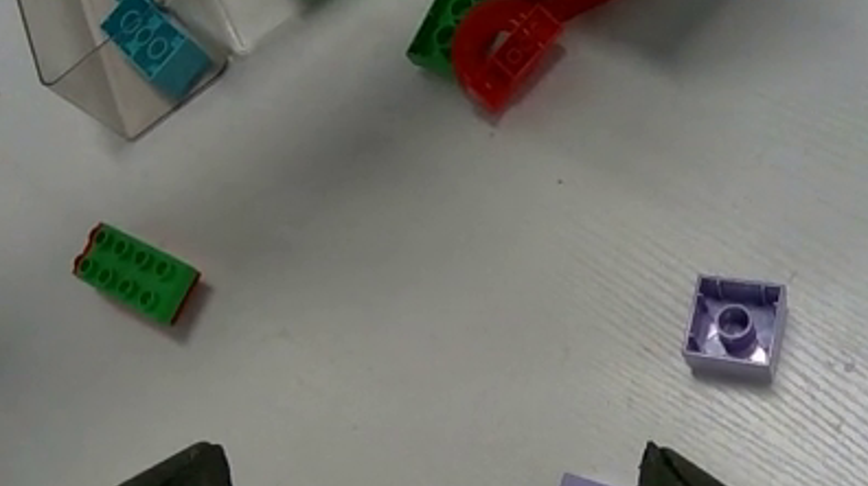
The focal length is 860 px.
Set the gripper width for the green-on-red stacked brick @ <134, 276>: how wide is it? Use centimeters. 3.1cm
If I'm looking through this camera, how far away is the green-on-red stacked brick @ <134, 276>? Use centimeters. 42.0cm
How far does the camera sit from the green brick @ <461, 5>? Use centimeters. 41.5cm
